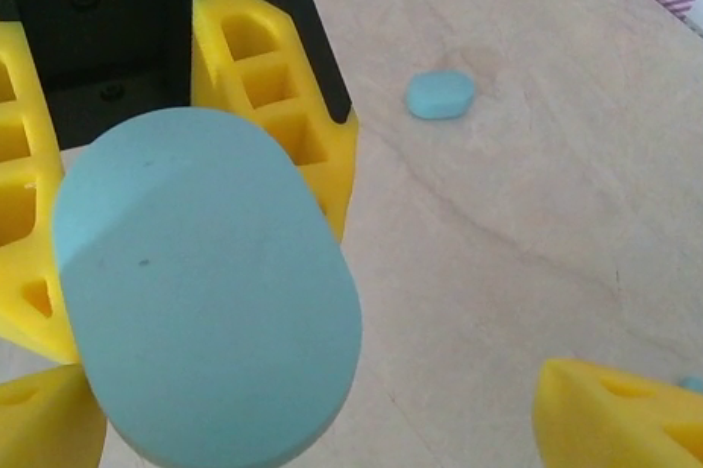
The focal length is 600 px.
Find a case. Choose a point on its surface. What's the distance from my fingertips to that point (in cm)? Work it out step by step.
Where the fingertips would meet: at (318, 394), depth ≈ 9.3 cm
Case: at (211, 289), depth ≈ 8.3 cm
Forward = object depth - fingertip depth = 8.3 - 9.3 = -1.0 cm
Right of the fingertips ≈ -1.5 cm
Down from the fingertips ≈ -1.8 cm
Distance = √(forward² + right² + down²) = √((-1.0)² + (-1.5)² + (-1.8)²) = 2.5 cm
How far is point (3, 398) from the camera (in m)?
0.078
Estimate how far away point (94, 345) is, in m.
0.080
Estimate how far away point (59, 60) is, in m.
0.143
